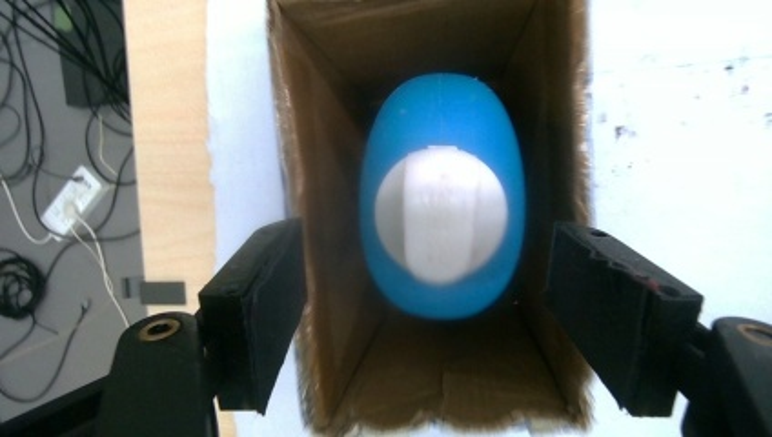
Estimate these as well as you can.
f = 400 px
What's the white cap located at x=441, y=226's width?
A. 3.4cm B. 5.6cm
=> A
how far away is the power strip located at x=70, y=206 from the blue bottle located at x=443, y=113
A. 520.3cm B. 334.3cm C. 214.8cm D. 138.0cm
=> D
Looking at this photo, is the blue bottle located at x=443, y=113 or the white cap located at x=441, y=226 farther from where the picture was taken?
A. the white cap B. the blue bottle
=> B
